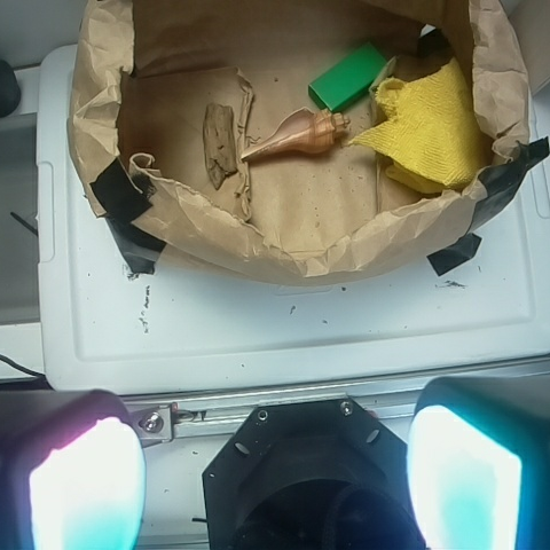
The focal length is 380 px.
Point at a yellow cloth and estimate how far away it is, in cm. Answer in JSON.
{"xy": [429, 134], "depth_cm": 24.7}
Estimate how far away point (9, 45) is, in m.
0.298
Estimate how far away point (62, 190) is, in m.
0.298
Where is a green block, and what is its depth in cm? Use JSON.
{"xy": [346, 80], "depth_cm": 28.7}
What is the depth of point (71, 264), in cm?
29.4
